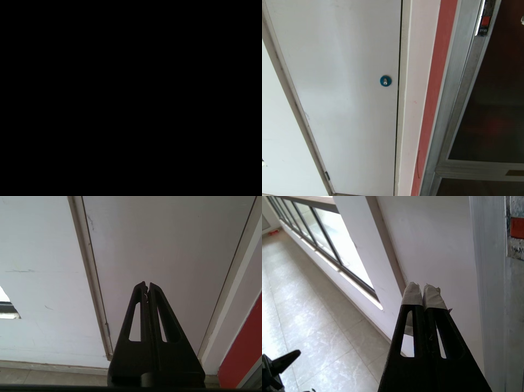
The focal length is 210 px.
1. Estimate how far the point at [493, 210] lies from the point at [327, 346] in the physical scene. In feet, please.
Around 7.5ft, point to point.
2. Depth to the point at [327, 346], please. In feet, please.
About 7.3ft.
3. Is the point at [493, 210] more remote from the camera than the point at [263, 373]? Answer yes or no.
no
4. What's the z-distance of the point at [380, 359] from the camera, in feet?
Approximately 6.1ft.
5. What distance separates the point at [373, 362] from the camera, in feet?
6.2ft.
6. distance camera the point at [342, 310]
In feet, please.
Roughly 8.6ft from the viewpoint.
